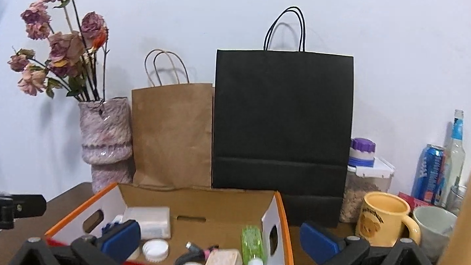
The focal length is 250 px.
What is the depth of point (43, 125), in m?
0.691
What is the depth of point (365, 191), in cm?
41.9
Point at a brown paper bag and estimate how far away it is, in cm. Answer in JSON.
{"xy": [171, 134], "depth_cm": 51.7}
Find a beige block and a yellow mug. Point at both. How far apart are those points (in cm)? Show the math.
Beige block: at (223, 261), depth ~ 29.3 cm
Yellow mug: at (385, 218), depth ~ 33.4 cm
Difference in the image plane ~ 27.1 cm
Depth difference = 33.4 - 29.3 = 4.1 cm
Straight-line distance = sqrt(difference in the image plane**2 + depth difference**2) = sqrt(27.1**2 + 4.1**2) = 27.4 cm
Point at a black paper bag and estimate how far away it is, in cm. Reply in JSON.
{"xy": [282, 121], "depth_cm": 41.7}
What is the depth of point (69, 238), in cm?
31.3
